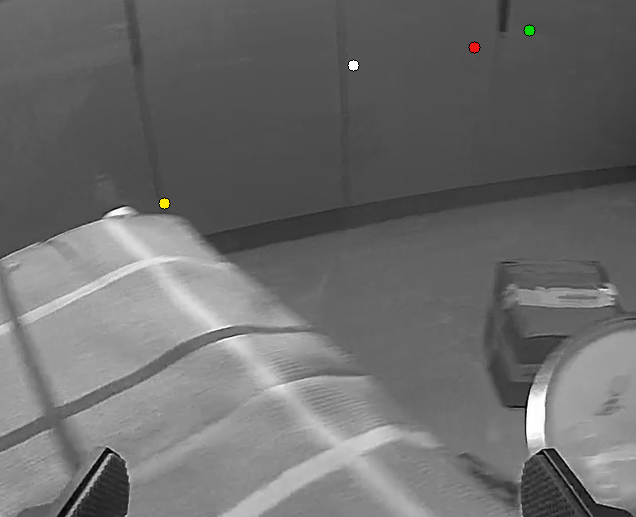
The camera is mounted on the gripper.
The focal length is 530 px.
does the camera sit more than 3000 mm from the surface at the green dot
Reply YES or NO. NO.
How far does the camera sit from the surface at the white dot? Approx. 1102 mm.
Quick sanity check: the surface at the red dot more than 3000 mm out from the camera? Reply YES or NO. NO.
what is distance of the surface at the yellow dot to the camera Approx. 1132 mm.
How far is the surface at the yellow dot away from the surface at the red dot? Approx. 801 mm.
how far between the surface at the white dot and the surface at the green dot Approx. 477 mm.
